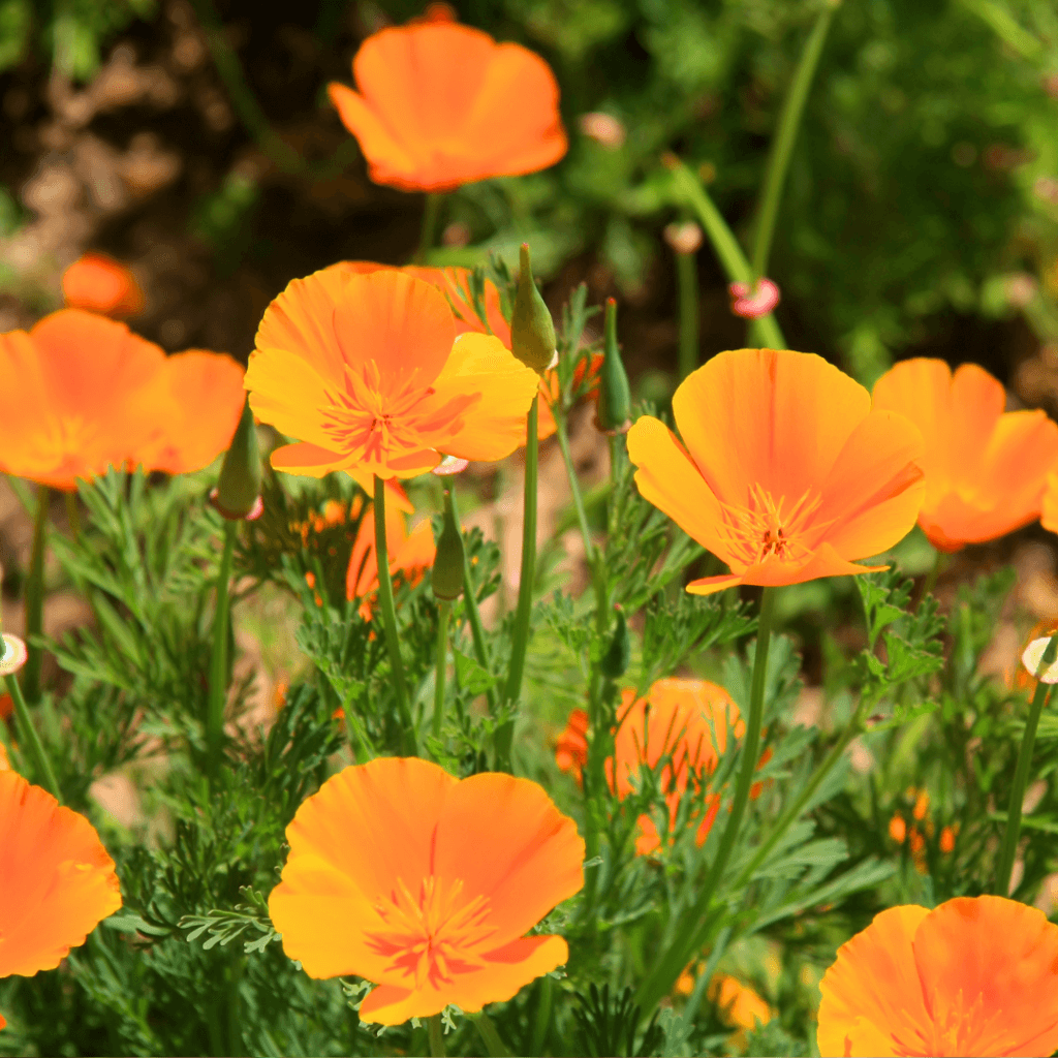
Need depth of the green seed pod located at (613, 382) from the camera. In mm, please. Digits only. 378
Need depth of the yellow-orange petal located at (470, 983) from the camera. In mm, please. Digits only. 316
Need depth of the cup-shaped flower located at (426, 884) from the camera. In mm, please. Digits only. 334
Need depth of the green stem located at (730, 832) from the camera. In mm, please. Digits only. 363
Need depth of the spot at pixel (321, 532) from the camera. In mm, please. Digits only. 417
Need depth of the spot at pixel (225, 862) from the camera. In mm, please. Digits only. 387
